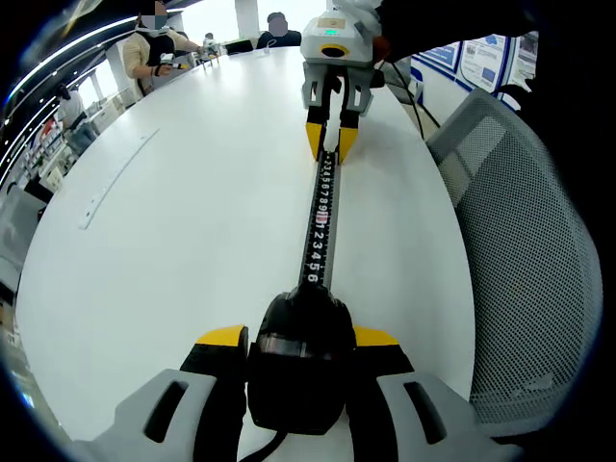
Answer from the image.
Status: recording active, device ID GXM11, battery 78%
**Question:** how far apart point (217, 100) and the tape measure case located at (296, 370)
(in inches) Roughly is fine. Return JSON.
**Answer:** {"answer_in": 23}

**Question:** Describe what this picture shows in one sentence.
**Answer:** A gripper holds a black tape measure at the bottom of the view while another gripper across a white table holds the end of its pulled-out tape, with people in the background.

**Question:** Which would the camera see as farther away: point (333, 102) or point (198, 169)? Return JSON.
**Answer:** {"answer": "point (333, 102)"}

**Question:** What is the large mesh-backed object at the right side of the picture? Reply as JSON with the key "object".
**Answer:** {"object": "chair"}

**Question:** Depth order question: does point (217, 100) come after the tape measure case located at (296, 370) going away from the camera? Return JSON.
**Answer:** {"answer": true}

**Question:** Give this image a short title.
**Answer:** Two grippers extending a tape measure

**Question:** I need to know: is point (383, 114) over 20 inches from the camera? Return JSON.
**Answer:** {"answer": false}

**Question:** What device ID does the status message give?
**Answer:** GXM11

